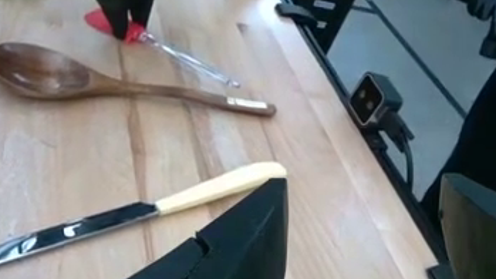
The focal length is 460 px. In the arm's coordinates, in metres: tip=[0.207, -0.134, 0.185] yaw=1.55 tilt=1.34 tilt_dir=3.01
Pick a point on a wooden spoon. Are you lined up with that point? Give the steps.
Wooden spoon: at (37, 71)
Spot straight below the gripper: below the image
Gap right in the image ≈ -0.167 m
Gap up in the image ≈ 0.224 m
Image right, in the arm's axes = (cos(yaw), sin(yaw)) = (cos(1.55), sin(1.55)) = (0.021, 1.000)
Image up, in the arm's axes = (-sin(yaw), cos(yaw)) = (-1.000, 0.021)
Move = gap right * image right + gap up * image up = -0.167 * (0.021, 1.000) + 0.224 * (-1.000, 0.021) = (-0.228, -0.162) m
New position = tip + move = (0.207, -0.134) + (-0.228, -0.162) = (-0.021, -0.296) m
Length of the move = sqrt((-0.228)^2 + (-0.162)^2) = 0.280 m
Lined up (within 0.02 m)? 0.280 >= 0.02, so no
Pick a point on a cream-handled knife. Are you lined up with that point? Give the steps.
Cream-handled knife: at (246, 178)
Spot straight below the gripper: below the image
Gap right in the image ≈ 0.006 m
Gap up in the image ≈ 0.181 m
Image right, in the arm's axes = (cos(yaw), sin(yaw)) = (cos(1.55), sin(1.55)) = (0.021, 1.000)
Image up, in the arm's axes = (-sin(yaw), cos(yaw)) = (-1.000, 0.021)
Move = gap right * image right + gap up * image up = 0.006 * (0.021, 1.000) + 0.181 * (-1.000, 0.021) = (-0.181, 0.010) m
New position = tip + move = (0.207, -0.134) + (-0.181, 0.010) = (0.026, -0.124) m
Length of the move = sqrt((-0.181)^2 + 0.010^2) = 0.181 m
Lined up (within 0.02 m)? 0.181 >= 0.02, so no
